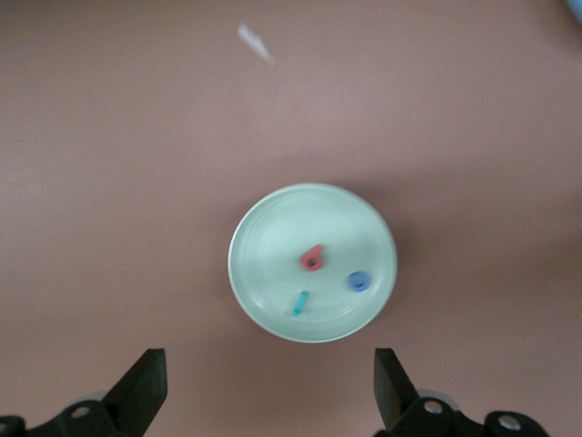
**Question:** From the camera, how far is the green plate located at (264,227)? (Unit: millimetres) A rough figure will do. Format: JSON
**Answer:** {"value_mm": 427}

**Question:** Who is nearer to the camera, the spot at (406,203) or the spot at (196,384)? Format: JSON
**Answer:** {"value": "spot at (406,203)"}

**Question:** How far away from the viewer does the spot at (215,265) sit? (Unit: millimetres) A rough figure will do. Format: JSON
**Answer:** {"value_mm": 454}

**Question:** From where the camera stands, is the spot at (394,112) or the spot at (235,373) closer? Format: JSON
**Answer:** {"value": "spot at (394,112)"}

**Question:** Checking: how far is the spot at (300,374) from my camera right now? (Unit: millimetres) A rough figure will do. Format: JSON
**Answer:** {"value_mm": 480}

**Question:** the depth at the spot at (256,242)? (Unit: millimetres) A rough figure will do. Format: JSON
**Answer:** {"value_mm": 431}

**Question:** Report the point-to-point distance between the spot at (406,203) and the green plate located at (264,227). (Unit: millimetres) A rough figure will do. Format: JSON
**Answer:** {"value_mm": 172}

